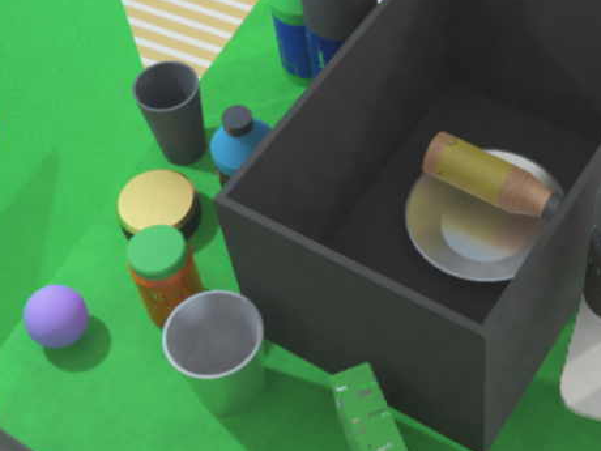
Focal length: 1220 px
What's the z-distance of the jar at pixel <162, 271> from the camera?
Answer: Its depth is about 113 centimetres.
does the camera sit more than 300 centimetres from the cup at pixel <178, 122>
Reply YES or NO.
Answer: NO.
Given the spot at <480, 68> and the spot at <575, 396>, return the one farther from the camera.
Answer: The spot at <480, 68>, by depth.
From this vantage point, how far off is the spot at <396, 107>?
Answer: It's roughly 125 centimetres from the lens.
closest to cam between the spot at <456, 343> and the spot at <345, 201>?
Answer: I'd say the spot at <456, 343>.
